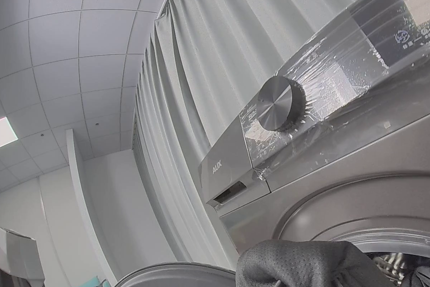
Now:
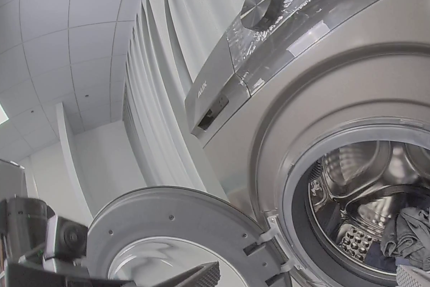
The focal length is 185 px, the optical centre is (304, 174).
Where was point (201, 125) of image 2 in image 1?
[217, 199]
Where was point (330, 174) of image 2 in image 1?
hidden
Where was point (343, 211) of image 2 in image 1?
hidden
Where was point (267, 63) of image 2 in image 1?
[287, 165]
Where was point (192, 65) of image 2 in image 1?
[203, 111]
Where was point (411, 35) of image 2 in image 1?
out of view
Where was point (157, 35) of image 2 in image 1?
[167, 76]
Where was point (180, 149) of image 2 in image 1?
[190, 191]
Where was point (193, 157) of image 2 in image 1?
[203, 200]
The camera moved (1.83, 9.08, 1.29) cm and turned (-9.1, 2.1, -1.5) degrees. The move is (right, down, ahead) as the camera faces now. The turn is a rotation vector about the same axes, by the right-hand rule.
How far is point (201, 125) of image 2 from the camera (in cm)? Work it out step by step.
In image 1: (217, 199)
Lens distortion: too large to triangulate
Depth by eye ≈ 34.4 cm
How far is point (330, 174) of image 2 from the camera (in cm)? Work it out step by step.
In image 1: hidden, so can't triangulate
Depth by eye ≈ 59.3 cm
